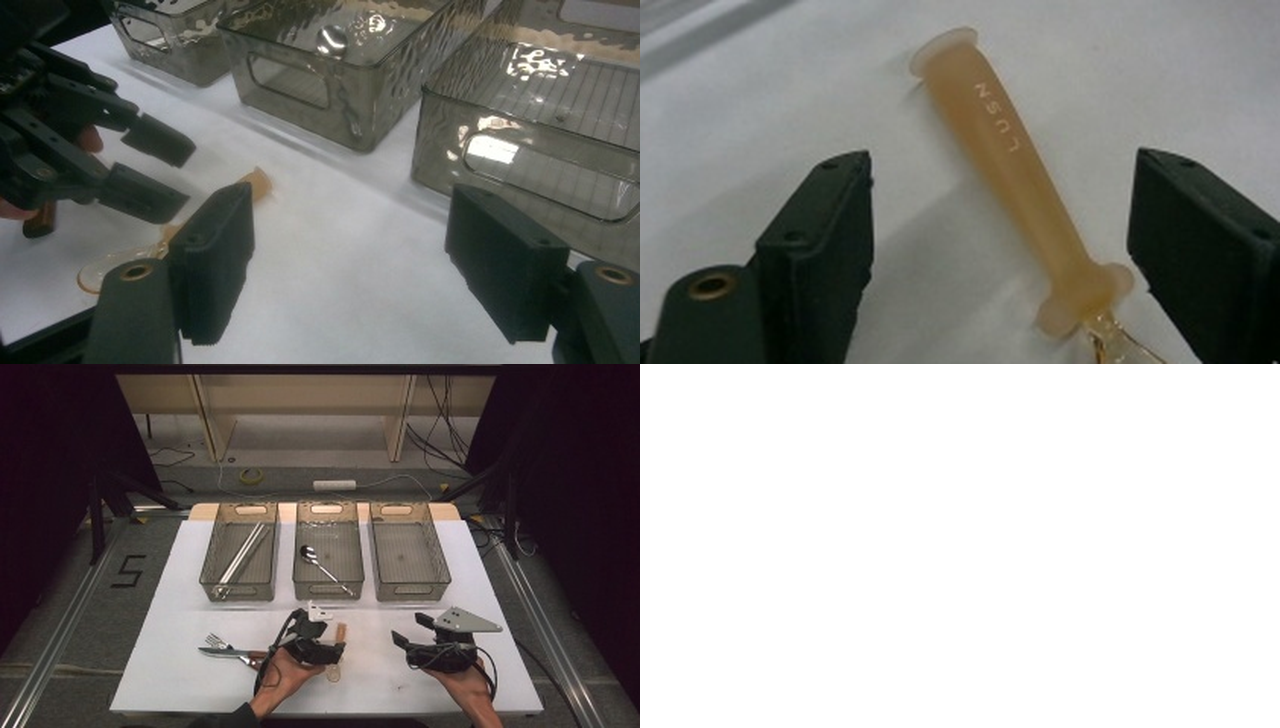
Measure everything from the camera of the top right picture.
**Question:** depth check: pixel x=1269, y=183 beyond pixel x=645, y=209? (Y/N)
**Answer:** Y

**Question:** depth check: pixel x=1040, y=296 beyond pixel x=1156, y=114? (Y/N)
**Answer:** N

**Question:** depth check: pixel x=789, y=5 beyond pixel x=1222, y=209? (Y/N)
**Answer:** Y

